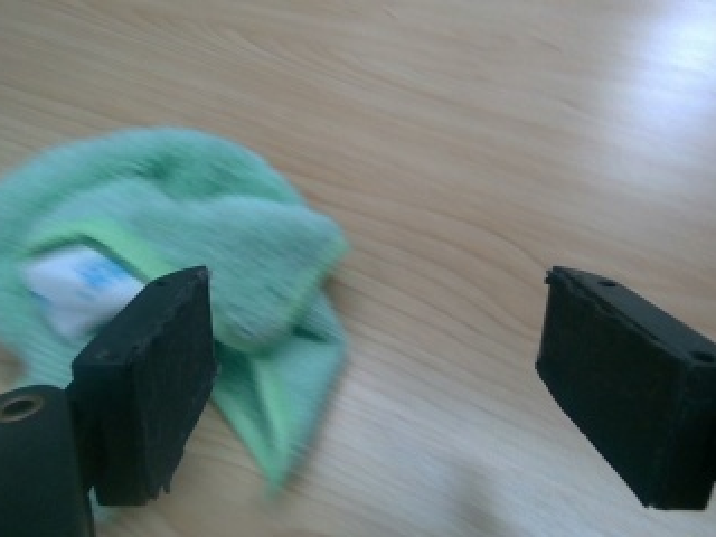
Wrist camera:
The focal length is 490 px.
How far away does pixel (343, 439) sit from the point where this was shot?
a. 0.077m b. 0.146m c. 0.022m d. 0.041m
b.
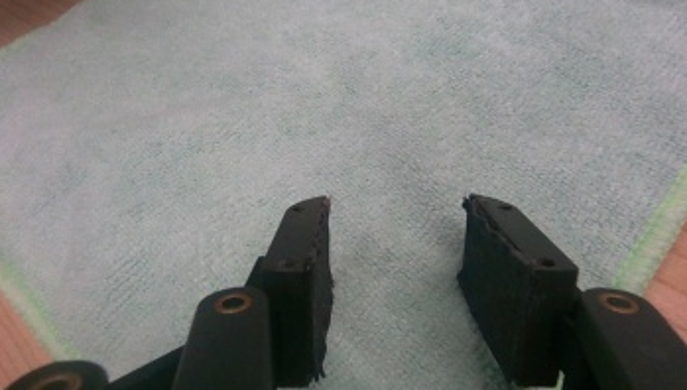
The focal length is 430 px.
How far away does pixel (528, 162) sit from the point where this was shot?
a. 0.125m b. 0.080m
a.
